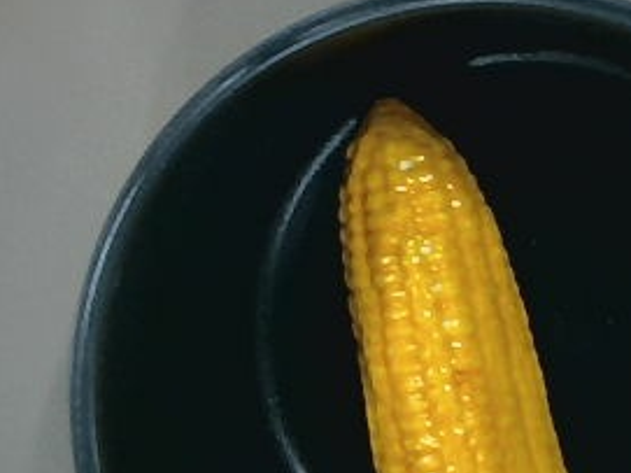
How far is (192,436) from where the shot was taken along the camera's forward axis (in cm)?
27.3

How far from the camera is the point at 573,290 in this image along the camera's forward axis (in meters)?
0.28

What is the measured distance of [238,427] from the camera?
11.47 inches

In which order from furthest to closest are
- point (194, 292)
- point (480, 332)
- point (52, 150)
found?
point (52, 150), point (194, 292), point (480, 332)

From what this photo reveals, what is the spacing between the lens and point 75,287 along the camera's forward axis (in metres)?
0.33

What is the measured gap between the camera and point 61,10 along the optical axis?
0.32m

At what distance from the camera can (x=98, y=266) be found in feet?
0.75

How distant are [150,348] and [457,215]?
7.7cm

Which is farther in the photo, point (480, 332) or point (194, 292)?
point (194, 292)

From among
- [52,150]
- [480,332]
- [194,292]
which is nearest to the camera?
[480,332]

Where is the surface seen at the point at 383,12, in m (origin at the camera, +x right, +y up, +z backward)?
(0.013, 0.042, -0.200)

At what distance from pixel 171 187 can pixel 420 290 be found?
0.06 metres

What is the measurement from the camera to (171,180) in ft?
0.74

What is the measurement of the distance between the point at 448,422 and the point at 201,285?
0.250 feet

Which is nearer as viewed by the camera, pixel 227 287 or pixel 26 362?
pixel 227 287

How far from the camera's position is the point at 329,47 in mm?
215

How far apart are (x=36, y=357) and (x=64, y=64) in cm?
8.9

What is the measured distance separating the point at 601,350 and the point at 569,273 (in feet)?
0.07

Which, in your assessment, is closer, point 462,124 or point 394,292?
point 394,292

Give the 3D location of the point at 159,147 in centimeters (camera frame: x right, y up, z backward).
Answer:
(-3.2, 1.8, -22.0)

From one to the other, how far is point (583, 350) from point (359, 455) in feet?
0.22

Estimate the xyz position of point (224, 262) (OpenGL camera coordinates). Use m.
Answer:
(-0.024, -0.006, -0.285)

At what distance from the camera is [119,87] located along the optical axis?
1.035ft
